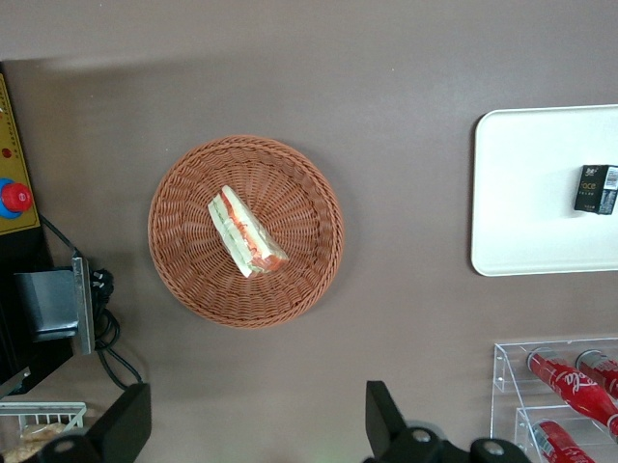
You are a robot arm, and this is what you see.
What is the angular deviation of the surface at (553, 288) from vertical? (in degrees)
90
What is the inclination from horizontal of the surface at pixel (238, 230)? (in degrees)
37
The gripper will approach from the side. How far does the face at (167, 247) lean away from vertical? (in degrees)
30
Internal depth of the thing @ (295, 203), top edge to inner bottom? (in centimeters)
5
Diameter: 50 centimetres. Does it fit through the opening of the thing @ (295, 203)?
No.
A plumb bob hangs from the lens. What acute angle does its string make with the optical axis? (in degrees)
10
